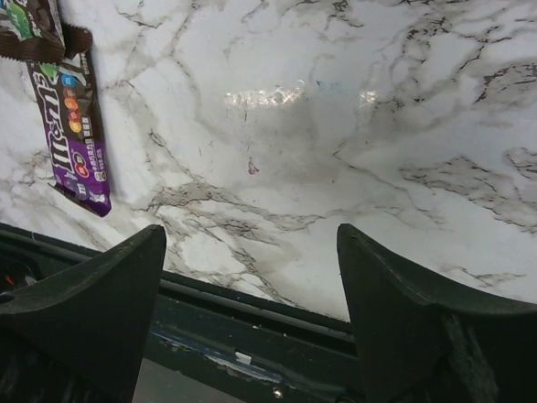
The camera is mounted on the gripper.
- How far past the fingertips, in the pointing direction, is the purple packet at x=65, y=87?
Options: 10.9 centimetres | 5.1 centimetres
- 10.9 centimetres
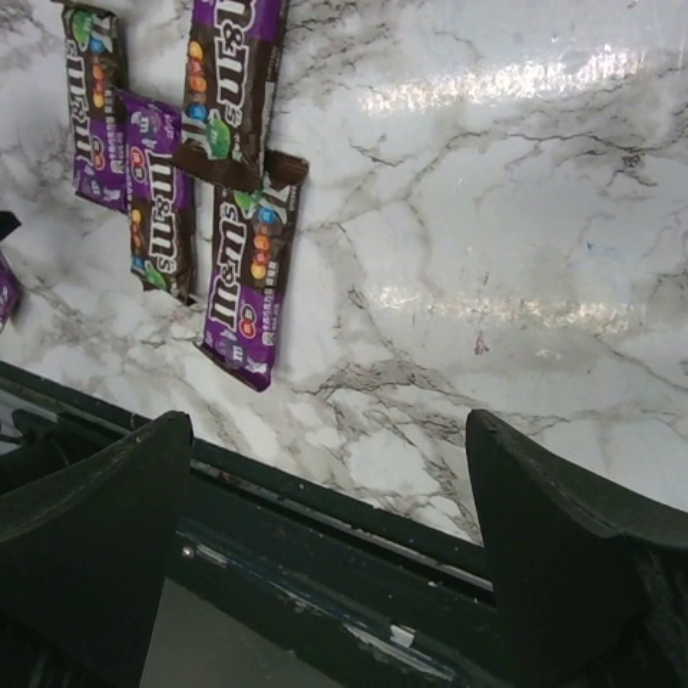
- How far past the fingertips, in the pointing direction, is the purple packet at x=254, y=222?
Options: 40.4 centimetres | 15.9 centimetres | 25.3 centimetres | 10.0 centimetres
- 15.9 centimetres
